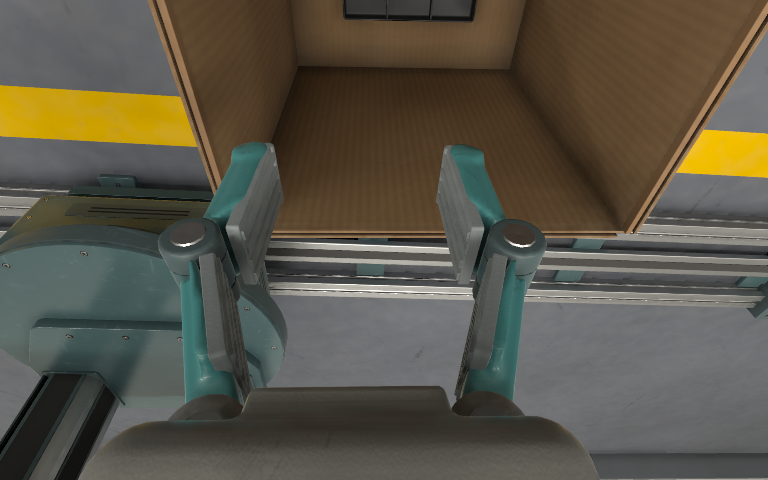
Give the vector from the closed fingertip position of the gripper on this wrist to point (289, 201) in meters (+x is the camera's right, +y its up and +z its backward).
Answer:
(-0.071, 0.016, -0.192)

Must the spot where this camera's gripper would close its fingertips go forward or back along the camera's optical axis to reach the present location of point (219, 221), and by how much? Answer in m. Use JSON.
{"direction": "back", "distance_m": 0.029}

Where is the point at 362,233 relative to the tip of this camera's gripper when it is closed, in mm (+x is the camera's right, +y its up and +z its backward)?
(-9, -12, -173)

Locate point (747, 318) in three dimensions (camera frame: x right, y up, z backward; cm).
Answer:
(96.0, -20.7, -102.9)

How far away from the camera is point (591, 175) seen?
35.5cm

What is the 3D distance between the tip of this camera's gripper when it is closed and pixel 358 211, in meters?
0.19

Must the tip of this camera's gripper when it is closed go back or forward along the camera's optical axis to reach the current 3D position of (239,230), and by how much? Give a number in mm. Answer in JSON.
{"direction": "back", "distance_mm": 32}

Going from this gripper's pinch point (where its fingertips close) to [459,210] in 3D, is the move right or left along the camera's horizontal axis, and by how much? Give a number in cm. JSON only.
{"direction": "right", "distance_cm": 3.1}

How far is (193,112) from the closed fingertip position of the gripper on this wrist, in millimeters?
152

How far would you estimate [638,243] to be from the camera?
82.3 cm

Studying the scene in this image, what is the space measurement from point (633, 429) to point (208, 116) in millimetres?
1898

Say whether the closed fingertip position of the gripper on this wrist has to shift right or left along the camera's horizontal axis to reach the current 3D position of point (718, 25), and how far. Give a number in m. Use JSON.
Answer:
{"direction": "right", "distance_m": 0.202}

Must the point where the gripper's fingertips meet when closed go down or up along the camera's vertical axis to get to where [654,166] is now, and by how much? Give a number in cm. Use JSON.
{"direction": "up", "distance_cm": 3.5}

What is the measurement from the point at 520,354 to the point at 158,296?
37.56 inches

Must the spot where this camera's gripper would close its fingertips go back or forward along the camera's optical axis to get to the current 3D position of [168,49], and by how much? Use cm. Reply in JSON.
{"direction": "forward", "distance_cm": 6.9}

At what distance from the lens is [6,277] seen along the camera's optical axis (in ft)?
1.61

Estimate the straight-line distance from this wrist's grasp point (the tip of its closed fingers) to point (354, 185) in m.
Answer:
0.21

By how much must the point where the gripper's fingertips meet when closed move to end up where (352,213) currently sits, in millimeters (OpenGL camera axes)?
(-17, 5, -183)

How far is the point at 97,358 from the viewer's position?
23.60 inches

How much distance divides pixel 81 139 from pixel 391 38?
0.52 metres
